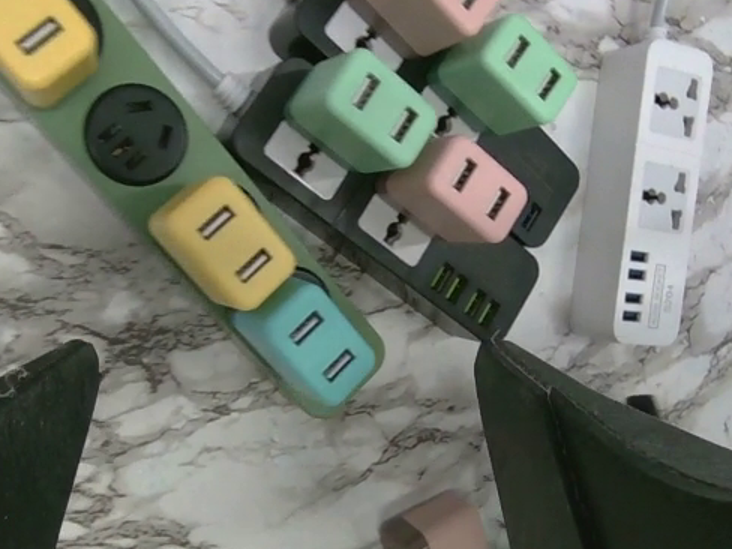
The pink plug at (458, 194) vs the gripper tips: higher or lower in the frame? In the frame, the pink plug at (458, 194) appears higher than the gripper tips.
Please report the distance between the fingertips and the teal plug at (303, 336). From the end effector fingertips to the teal plug at (303, 336) it is 67 millimeters.
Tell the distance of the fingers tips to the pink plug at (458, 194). The gap from the gripper tips to the pink plug at (458, 194) is around 113 millimeters.
